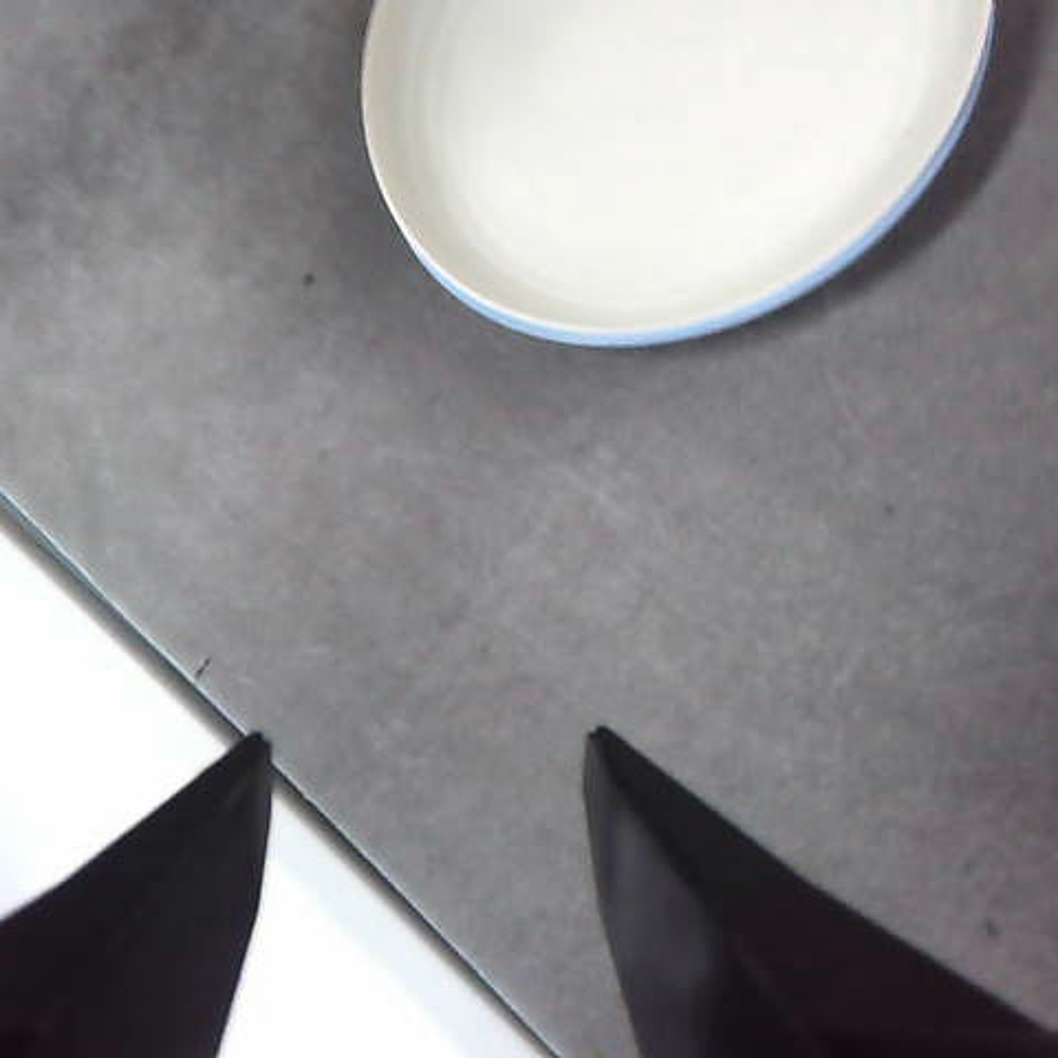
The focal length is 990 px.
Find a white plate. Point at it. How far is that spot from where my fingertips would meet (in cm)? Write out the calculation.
Where the fingertips would meet: pixel (431, 764), depth ≈ 12.3 cm
White plate: pixel (613, 170), depth ≈ 34.7 cm
Forward = object depth − fingertip depth = 34.7 − 12.3 = 22.4 cm
Right of the fingertips ≈ 6.5 cm
Down from the fingertips ≈ -15.3 cm
Straight-line distance = √(forward² + right² + down²) = √(22.4² + 6.5² + (-15.3)²) = 27.9 cm
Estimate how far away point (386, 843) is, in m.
0.33
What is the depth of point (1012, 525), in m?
0.28
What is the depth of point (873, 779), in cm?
28.0
